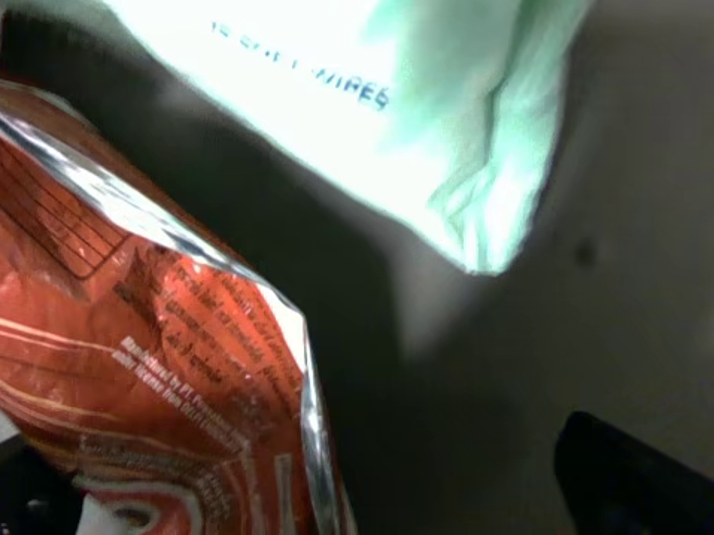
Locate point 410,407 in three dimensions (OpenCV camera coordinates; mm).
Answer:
(11, 29, 100)

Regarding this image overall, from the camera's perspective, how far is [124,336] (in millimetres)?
70

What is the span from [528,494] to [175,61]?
106mm

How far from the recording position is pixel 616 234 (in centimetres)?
9.9

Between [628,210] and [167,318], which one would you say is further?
[628,210]

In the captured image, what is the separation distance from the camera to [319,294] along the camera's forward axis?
9.5 cm

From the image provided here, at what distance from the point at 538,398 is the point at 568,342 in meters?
0.013

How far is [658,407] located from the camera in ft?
0.344

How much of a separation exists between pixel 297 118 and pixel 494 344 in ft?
0.209

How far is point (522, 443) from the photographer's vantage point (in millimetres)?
104

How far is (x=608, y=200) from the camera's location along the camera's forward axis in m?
0.097

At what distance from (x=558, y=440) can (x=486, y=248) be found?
5.3 centimetres

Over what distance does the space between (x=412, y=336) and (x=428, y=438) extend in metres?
0.023

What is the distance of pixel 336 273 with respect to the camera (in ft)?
0.311

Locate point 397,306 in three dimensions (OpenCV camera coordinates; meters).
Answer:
(0.008, 0.008, 0.097)

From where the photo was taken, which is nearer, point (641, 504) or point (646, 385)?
point (641, 504)

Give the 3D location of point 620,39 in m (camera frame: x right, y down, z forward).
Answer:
(0.049, -0.042, 0.093)

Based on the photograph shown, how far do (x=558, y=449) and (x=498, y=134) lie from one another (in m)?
0.068

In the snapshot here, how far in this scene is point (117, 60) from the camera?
0.277 feet

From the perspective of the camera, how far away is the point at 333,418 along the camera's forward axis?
0.099 meters

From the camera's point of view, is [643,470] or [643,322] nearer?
[643,470]
